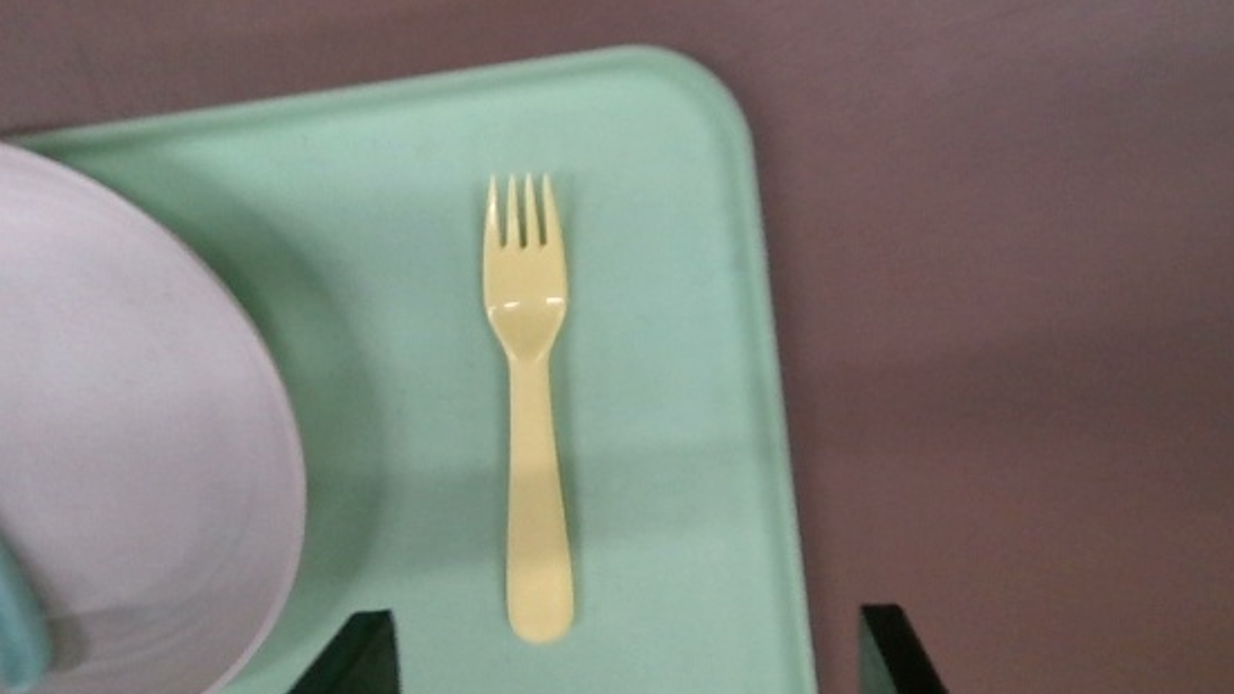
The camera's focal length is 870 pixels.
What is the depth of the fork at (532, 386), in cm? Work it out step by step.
True span ≈ 15.9 cm
Endpoints: (518, 176), (550, 643)
Span in the image = √((550 − 518)² + (643 − 176)²) = 468 px
Depth = focal length × true span ÷ span in the image = 870 × 15.9 ÷ 468 = 29.6 cm
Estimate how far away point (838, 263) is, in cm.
27.4
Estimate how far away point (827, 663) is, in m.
0.309
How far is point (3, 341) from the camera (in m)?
0.267
